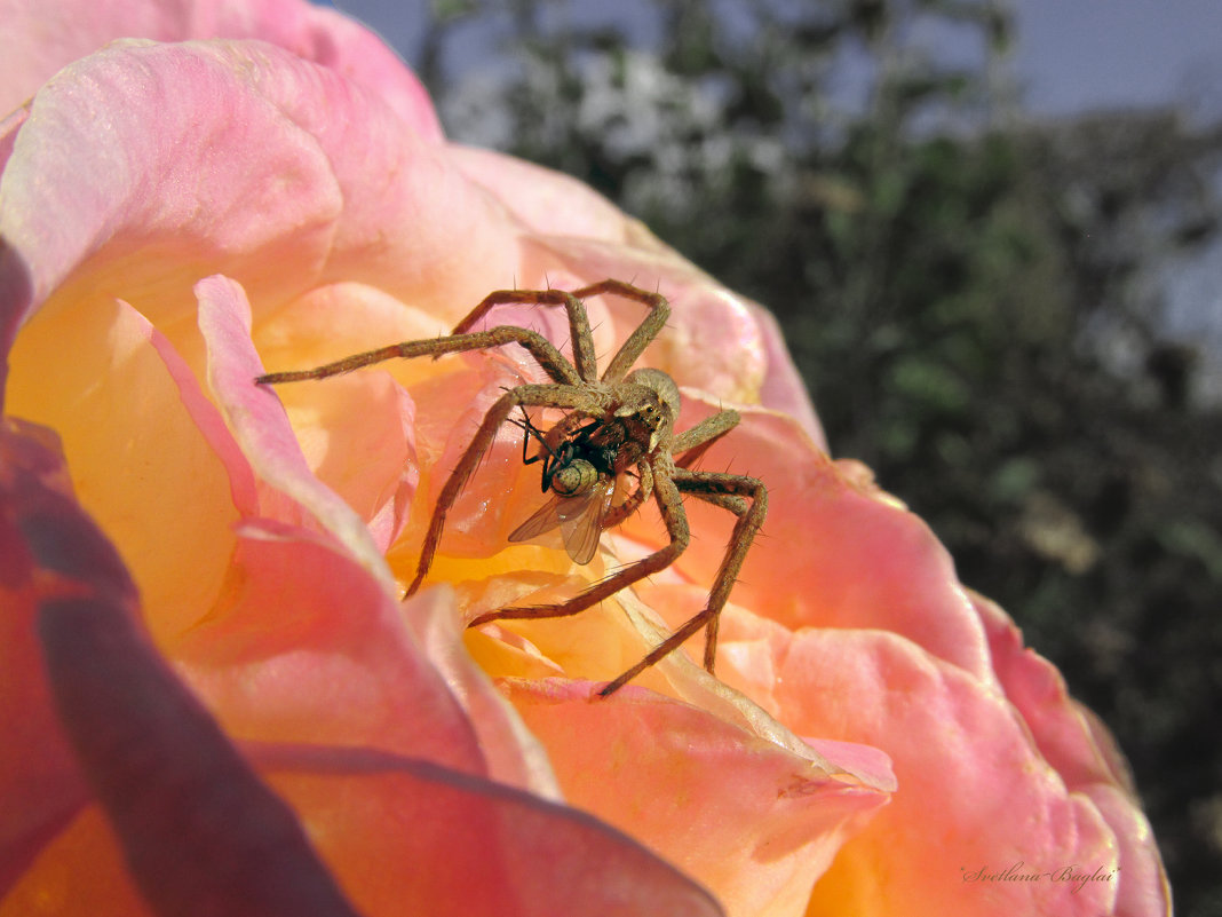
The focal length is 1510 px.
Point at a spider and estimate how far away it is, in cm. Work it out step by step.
Pixel: (593, 452)
Edges: (457, 327), (732, 585)
Size in pixels = √((732 − 457)² + (585 − 327)²) = 377 px
True size ≈ 2.5 cm
Depth = focal length × true size ÷ size in pixels = 1510 × 2.5 ÷ 377 = 10.0 cm
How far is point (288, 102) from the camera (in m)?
0.07
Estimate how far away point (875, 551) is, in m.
0.08
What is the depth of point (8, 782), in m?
0.06
